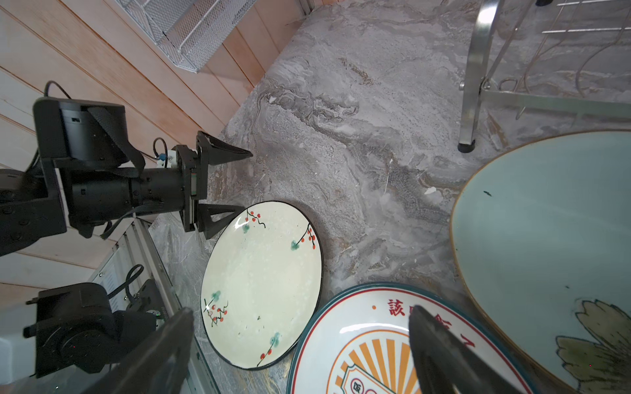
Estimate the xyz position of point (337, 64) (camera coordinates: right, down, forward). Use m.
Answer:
(0.071, -0.250, 0.456)

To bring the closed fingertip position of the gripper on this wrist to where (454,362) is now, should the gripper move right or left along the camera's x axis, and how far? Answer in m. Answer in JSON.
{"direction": "right", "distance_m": 0.048}

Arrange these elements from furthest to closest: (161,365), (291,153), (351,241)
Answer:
(291,153)
(351,241)
(161,365)

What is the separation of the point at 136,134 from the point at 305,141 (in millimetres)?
416

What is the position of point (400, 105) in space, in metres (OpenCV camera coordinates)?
(0.148, -0.126, 0.333)

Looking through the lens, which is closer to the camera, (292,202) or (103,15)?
(292,202)

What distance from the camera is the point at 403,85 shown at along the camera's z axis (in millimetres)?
348

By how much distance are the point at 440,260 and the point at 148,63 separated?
0.64 metres

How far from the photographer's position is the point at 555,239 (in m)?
0.19

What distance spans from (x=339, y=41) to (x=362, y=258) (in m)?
0.45

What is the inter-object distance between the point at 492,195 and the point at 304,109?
13.06 inches

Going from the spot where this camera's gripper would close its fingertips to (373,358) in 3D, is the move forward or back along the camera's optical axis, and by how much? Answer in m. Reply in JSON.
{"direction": "forward", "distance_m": 0.118}

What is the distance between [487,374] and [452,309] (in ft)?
0.52

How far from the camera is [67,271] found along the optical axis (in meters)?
0.53

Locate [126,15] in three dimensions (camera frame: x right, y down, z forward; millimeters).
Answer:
(-349, -331, 436)

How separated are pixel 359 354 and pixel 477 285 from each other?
125 mm

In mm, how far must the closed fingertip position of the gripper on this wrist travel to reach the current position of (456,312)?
167

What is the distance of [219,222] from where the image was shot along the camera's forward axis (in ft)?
1.07

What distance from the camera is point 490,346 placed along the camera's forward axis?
0.17 m

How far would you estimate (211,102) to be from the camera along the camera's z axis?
23.60 inches

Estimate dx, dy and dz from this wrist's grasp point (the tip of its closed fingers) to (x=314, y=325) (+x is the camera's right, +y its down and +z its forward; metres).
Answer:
(0.012, 0.084, 0.147)

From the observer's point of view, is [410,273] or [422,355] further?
[410,273]

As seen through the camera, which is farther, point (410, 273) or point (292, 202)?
point (292, 202)

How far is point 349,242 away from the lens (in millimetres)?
277

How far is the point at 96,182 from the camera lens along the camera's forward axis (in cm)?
22.5

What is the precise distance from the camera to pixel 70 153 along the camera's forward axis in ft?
0.68

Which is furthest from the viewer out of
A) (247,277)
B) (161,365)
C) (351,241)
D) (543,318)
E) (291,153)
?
(291,153)
